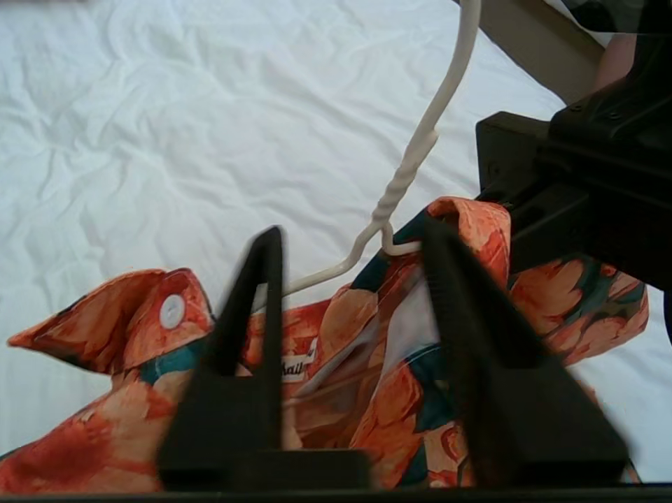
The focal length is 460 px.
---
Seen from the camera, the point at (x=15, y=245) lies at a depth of 0.49 meters.
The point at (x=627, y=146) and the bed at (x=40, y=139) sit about 0.65 meters from each other.
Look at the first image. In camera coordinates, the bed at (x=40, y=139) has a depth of 0.57 meters.
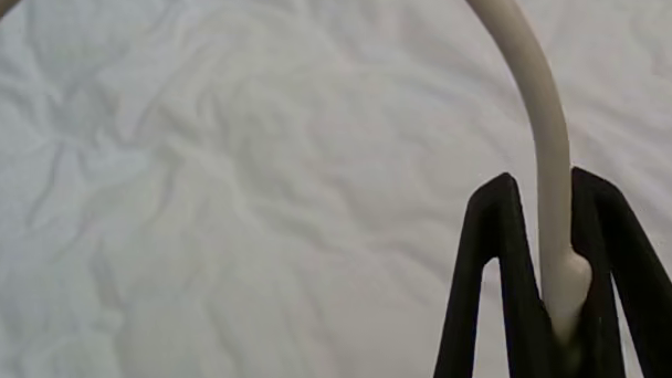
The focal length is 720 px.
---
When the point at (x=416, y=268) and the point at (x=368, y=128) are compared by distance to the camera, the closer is the point at (x=416, y=268).
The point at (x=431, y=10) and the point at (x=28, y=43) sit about 0.37 meters from each other.
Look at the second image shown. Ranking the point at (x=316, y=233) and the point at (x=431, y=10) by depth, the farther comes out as the point at (x=431, y=10).
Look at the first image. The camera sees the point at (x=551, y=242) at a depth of 0.17 meters.
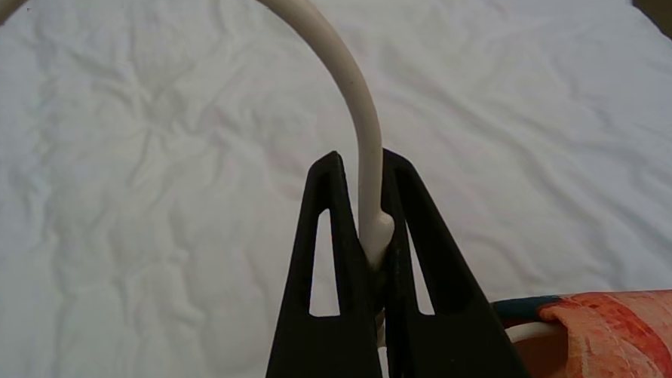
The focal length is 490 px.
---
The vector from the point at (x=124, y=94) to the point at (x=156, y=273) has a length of 0.26 meters.
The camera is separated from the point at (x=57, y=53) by 0.65 meters.
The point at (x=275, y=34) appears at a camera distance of 0.68 meters.
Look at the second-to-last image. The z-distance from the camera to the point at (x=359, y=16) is 0.70 meters.
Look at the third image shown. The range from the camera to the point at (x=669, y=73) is 0.63 meters.
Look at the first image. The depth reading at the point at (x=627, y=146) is 0.17 meters.
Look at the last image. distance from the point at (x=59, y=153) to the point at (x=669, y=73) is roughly 0.76 meters
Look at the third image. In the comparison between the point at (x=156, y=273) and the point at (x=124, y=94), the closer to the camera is the point at (x=156, y=273).
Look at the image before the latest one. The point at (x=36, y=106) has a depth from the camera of 0.67 meters.
